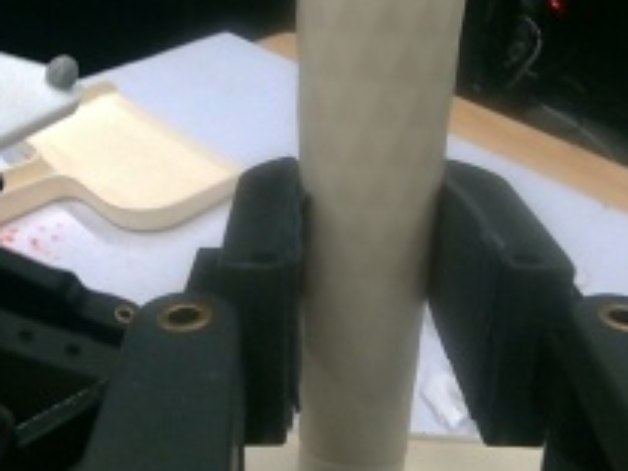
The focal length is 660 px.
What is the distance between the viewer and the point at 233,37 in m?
0.635

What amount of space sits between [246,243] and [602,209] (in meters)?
0.422

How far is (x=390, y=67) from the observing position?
8.1 centimetres

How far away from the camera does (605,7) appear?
68.18 inches

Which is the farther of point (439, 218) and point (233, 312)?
point (439, 218)

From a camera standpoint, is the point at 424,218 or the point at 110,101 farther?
the point at 110,101

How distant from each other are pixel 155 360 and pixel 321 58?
4.2cm

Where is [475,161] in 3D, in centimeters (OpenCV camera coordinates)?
(11.9, -5.5, 48.2)

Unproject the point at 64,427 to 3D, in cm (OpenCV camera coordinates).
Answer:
(-2.6, 2.0, 6.9)

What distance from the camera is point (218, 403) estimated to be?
60 mm

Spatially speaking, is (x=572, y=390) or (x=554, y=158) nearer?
(x=572, y=390)

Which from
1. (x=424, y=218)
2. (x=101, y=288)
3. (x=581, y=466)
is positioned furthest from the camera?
(x=101, y=288)

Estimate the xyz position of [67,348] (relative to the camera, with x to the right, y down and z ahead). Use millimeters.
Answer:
(-54, 25, 145)

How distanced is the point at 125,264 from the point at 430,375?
0.178m

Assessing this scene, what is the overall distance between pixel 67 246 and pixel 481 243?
343 mm

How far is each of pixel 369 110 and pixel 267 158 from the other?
0.393 m

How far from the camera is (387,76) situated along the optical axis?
0.267ft

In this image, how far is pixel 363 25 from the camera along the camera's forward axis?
7.9 cm

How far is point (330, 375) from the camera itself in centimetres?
10.3

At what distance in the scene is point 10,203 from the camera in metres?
0.391

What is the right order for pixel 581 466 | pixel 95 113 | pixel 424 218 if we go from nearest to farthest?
pixel 581 466
pixel 424 218
pixel 95 113

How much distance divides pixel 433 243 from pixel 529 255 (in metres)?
0.022

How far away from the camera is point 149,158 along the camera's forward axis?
458 millimetres
